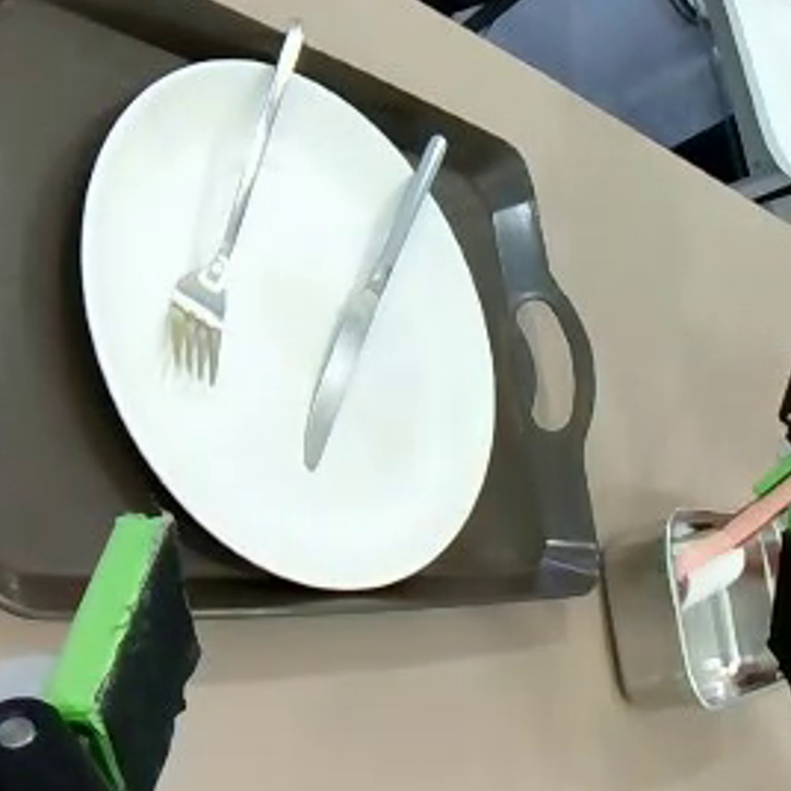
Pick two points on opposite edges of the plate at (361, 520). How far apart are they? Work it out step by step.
Physical span ≈ 25.3 cm
Opposite edges: (163, 78), (411, 574)
Span in the image = sqrt((411 - 163)^2 + (574 - 78)^2) = 555 px
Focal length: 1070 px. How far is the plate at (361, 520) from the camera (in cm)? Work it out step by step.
Distance = focal length * physical span / span in the image = 1070 * 25.3 / 555 = 48.8 cm
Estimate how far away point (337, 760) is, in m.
0.43
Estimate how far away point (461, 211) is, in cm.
64.5
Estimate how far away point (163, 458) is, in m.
0.40
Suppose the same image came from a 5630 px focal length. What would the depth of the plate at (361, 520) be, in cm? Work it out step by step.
Distance = focal length * physical span / span in the image = 5630 * 25.3 / 555 = 256.6 cm
